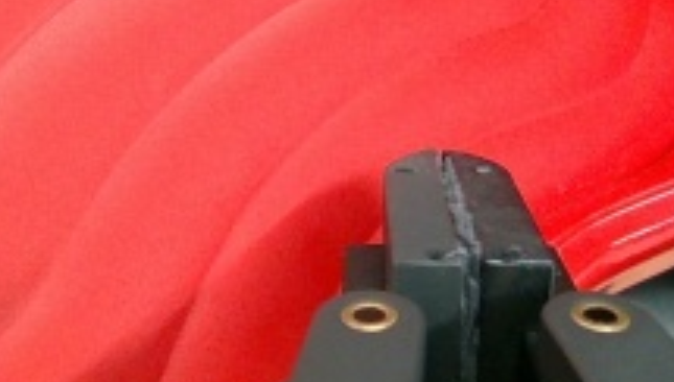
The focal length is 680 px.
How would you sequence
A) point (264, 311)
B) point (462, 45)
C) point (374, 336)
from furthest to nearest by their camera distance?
point (462, 45) > point (264, 311) > point (374, 336)

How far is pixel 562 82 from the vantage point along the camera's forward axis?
0.462 feet

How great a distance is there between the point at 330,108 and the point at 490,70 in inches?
1.44

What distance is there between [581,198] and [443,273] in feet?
0.205

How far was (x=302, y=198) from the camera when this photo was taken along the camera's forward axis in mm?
111

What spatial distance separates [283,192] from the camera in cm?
11.0

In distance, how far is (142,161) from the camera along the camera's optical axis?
0.337 feet

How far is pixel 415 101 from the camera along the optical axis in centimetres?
12.5

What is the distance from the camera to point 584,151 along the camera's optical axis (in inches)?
5.42

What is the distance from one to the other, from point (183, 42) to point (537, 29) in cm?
7.4

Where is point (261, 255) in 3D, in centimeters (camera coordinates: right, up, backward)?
(-1.1, -1.0, -10.7)

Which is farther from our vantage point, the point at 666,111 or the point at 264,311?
the point at 666,111

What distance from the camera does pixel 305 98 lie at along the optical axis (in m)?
0.116

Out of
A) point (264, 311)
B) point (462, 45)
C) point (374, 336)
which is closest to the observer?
point (374, 336)

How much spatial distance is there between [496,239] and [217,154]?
0.047 metres

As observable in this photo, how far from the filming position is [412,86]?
126 millimetres

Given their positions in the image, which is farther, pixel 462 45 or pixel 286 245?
pixel 462 45

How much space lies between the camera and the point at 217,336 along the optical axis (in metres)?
0.102

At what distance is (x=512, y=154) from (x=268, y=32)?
0.052m

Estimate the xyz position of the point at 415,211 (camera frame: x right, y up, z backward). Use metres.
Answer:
(0.010, -0.003, -0.089)

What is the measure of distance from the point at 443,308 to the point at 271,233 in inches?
1.51

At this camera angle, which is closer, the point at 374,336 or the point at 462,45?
the point at 374,336

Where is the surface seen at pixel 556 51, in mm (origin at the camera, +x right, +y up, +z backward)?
(47, 29, -142)
